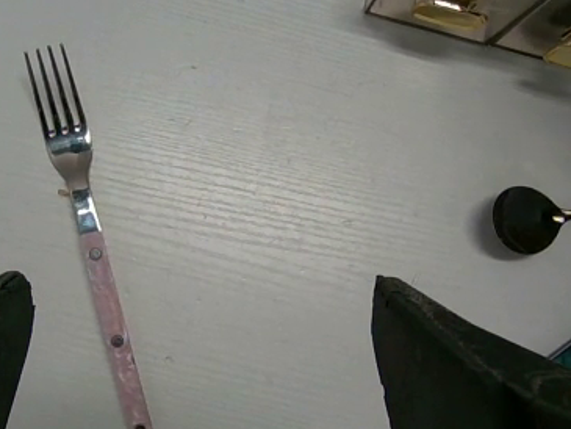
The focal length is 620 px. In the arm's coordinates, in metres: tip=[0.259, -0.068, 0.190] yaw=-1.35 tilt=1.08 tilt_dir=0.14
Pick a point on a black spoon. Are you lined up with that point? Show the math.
Black spoon: at (531, 219)
Spot straight below the gripper: (166, 313)
Offset right in the picture ≈ 0.197 m
Offset up in the picture ≈ 0.050 m
Picture right, in the arm's axes = (cos(yaw), sin(yaw)) = (cos(-1.35), sin(-1.35)) = (0.219, -0.976)
Picture up, in the arm's axes = (-sin(yaw), cos(yaw)) = (0.976, 0.219)
Move = offset right · picture right + offset up · picture up = 0.197 · (0.219, -0.976) + 0.050 · (0.976, 0.219) = (0.092, -0.181) m
Target = tip + move = (0.259, -0.068) + (0.092, -0.181) = (0.351, -0.249) m
Distance to move = √(0.092² + (-0.181)²) = 0.203 m
Lined up (within 0.02 m)? 0.203 ≥ 0.02, so no
